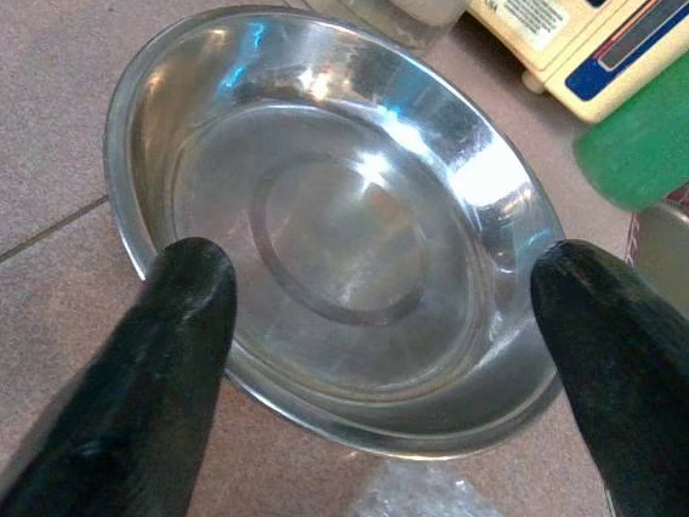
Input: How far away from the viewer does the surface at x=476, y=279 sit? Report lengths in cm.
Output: 19.8
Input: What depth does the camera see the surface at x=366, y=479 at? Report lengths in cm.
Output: 13.1
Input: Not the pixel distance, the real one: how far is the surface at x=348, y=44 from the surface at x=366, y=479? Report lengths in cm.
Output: 15.6
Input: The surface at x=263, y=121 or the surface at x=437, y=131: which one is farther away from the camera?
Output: surface at x=437, y=131
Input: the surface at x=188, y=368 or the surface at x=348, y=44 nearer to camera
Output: surface at x=188, y=368
